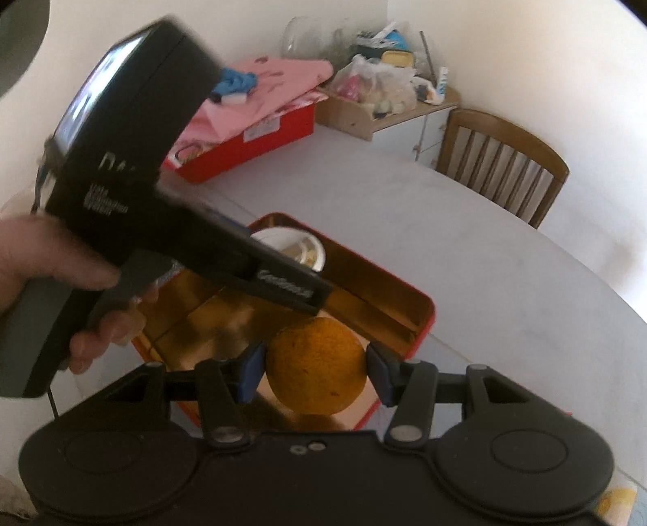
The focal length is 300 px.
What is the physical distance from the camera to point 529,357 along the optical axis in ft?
0.853

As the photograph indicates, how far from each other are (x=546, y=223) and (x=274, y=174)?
39.71 inches

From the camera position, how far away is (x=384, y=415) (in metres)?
0.222

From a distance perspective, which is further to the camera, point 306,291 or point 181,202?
point 306,291

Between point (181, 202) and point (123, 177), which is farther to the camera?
point (181, 202)

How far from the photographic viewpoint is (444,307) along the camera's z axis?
0.994 feet

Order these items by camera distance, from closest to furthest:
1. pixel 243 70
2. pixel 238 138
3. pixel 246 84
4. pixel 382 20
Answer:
pixel 246 84 → pixel 238 138 → pixel 243 70 → pixel 382 20

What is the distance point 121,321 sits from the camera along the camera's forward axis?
0.129m

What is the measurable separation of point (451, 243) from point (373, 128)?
1.073 ft

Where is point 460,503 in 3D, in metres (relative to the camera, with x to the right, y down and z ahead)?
(0.023, 0.039, 0.035)

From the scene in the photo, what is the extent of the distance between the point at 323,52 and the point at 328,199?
0.516 metres

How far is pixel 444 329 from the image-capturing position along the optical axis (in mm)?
283

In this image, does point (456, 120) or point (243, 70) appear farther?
point (456, 120)

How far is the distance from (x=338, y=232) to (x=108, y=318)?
28.8 centimetres

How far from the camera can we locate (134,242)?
0.337ft

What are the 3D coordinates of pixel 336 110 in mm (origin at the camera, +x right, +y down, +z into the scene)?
(29, -323, 585)

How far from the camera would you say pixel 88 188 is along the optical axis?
0.076m

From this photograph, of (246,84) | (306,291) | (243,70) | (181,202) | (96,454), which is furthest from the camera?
(243,70)

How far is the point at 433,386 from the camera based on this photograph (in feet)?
0.252

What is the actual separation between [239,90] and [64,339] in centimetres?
40.4

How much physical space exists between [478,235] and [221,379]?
406 millimetres

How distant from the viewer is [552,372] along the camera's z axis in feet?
0.805

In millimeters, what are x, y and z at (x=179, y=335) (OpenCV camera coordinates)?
(-133, 66, 252)
